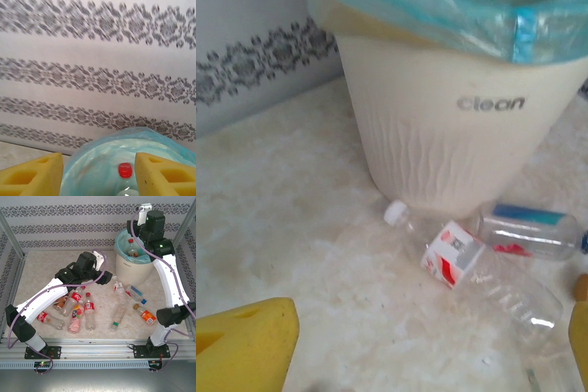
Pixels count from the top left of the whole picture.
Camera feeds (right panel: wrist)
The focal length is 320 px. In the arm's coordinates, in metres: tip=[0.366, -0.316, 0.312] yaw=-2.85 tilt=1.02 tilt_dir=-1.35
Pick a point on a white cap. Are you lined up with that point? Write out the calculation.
White cap: pixel (395, 213)
Where the gripper would land if lowered straight down: (401, 374)
Gap right in the image ≈ -0.018 m
Gap up in the image ≈ 0.171 m
Image right, in the arm's axes = (cos(yaw), sin(yaw)) = (cos(-2.85), sin(-2.85)) = (-0.958, -0.287)
Image up, in the arm's axes = (-sin(yaw), cos(yaw)) = (0.287, -0.958)
Move = gap right * image right + gap up * image up = -0.018 * (-0.958, -0.287) + 0.171 * (0.287, -0.958) = (0.066, -0.159) m
New position = tip + move = (0.366, -0.316) + (0.066, -0.159) = (0.432, -0.475) m
Distance to move = sqrt(0.066^2 + (-0.159)^2) = 0.172 m
Lined up (within 0.02 m)? 0.172 >= 0.02, so no
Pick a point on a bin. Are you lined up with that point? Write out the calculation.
Bin: pixel (445, 131)
Where the gripper would land if lowered straight down: (401, 374)
Gap right in the image ≈ 0.021 m
Gap up in the image ≈ 0.165 m
Image right, in the arm's axes = (cos(yaw), sin(yaw)) = (cos(-2.85), sin(-2.85)) = (-0.958, -0.287)
Image up, in the arm's axes = (-sin(yaw), cos(yaw)) = (0.287, -0.958)
Move = gap right * image right + gap up * image up = 0.021 * (-0.958, -0.287) + 0.165 * (0.287, -0.958) = (0.027, -0.164) m
New position = tip + move = (0.366, -0.316) + (0.027, -0.164) = (0.393, -0.480) m
Distance to move = sqrt(0.027^2 + (-0.164)^2) = 0.166 m
Lined up (within 0.02 m)? 0.166 >= 0.02, so no
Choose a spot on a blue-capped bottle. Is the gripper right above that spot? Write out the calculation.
Blue-capped bottle: pixel (535, 232)
Where the gripper would land if lowered straight down: (401, 374)
Gap right in the image ≈ 0.150 m
Gap up in the image ≈ 0.150 m
Image right, in the arm's axes = (cos(yaw), sin(yaw)) = (cos(-2.85), sin(-2.85)) = (-0.958, -0.287)
Image up, in the arm's axes = (-sin(yaw), cos(yaw)) = (0.287, -0.958)
Move = gap right * image right + gap up * image up = 0.150 * (-0.958, -0.287) + 0.150 * (0.287, -0.958) = (-0.101, -0.187) m
New position = tip + move = (0.366, -0.316) + (-0.101, -0.187) = (0.265, -0.503) m
Distance to move = sqrt((-0.101)^2 + (-0.187)^2) = 0.213 m
Lined up (within 0.02 m)? 0.213 >= 0.02, so no
